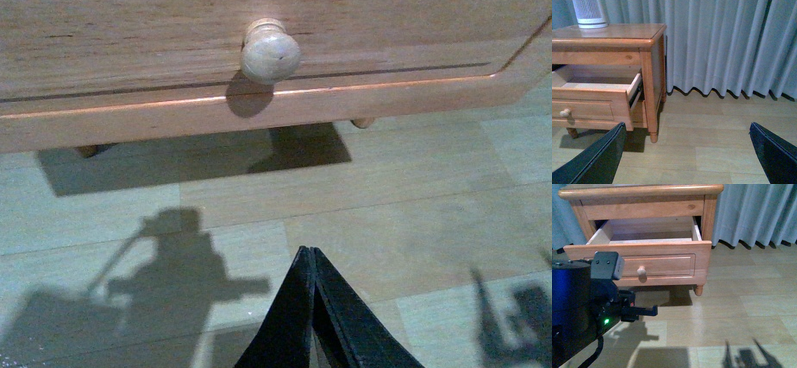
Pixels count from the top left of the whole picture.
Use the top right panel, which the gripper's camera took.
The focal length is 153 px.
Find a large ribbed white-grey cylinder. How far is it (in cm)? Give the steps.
Location: (589, 13)
Opposite edges: (576, 16), (603, 10)
Span in the image = √((603 − 576)² + (16 − 10)²) = 28 px
True span ≈ 11.7 cm
Depth = focal length × true span / span in the image = 153 × 11.7 / 28 = 63.9 cm
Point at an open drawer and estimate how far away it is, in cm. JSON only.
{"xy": [590, 109], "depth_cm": 42.5}
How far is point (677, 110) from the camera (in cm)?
100.3
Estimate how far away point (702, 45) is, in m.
0.953
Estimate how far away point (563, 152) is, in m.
0.712
